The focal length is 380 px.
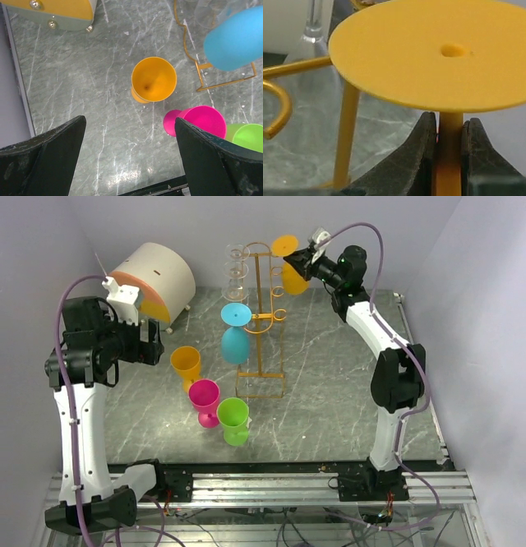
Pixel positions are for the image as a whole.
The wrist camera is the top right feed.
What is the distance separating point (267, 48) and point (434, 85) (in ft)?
1.546

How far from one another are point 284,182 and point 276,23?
18.9 cm

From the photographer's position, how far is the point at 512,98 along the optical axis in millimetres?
94

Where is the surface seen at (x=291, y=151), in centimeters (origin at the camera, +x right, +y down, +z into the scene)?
(-12.6, 6.6, 51.3)

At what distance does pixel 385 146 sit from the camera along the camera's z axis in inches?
21.34

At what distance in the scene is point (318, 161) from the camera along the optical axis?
509mm

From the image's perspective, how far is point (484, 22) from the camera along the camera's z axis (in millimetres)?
126

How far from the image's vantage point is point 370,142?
21.37 inches

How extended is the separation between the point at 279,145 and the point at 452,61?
44.1 centimetres

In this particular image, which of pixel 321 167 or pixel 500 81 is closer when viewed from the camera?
pixel 500 81

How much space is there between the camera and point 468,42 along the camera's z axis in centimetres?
11.7

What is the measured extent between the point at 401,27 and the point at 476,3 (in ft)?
0.108

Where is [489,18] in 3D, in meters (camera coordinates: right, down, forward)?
(0.033, -0.028, 0.129)

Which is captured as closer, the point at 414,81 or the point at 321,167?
the point at 414,81

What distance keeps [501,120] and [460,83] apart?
354 mm

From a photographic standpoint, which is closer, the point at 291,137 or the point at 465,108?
the point at 465,108

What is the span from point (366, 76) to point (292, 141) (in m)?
0.440

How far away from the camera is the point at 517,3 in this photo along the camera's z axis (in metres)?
0.360

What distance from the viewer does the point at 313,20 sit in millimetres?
267

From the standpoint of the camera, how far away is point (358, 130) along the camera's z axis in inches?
21.79

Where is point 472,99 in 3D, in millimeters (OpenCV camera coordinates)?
(20, 0, 95)
